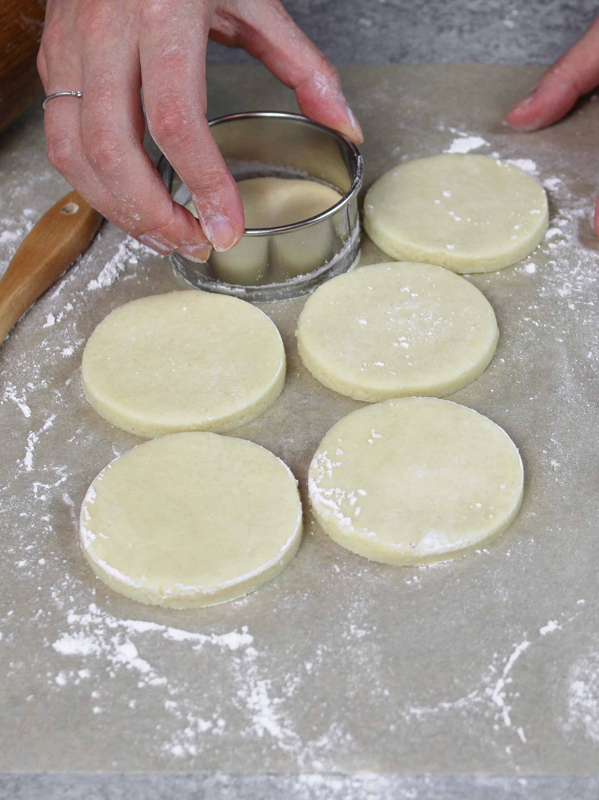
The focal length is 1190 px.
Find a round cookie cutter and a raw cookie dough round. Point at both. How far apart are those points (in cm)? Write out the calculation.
Round cookie cutter: at (285, 242), depth ≈ 44.4 cm
Raw cookie dough round: at (190, 519), depth ≈ 38.1 cm
Difference across the image ≈ 10.2 cm
Depth difference = 44.4 - 38.1 = 6.3 cm
Total distance = sqrt(difference across the image^2 + depth difference^2) = sqrt(10.2^2 + 6.3^2) = 12.0 cm
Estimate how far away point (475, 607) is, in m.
0.37
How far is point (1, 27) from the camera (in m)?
0.51
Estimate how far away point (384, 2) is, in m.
0.59
